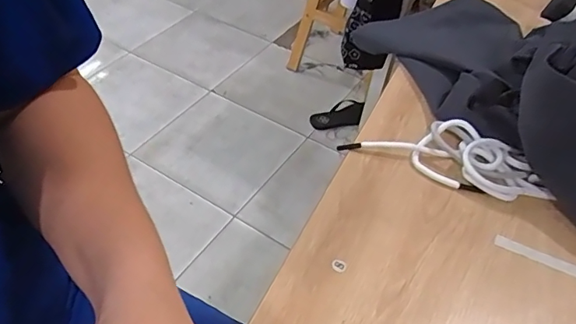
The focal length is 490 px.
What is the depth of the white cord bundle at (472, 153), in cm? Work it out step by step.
Edge pixels: (337, 147), (554, 198)
True span ≈ 20.9 cm
Span in the image = √((554 − 337)² + (198 − 147)²) = 223 px
Distance = focal length × true span / span in the image = 490 × 20.9 / 223 = 45.9 cm
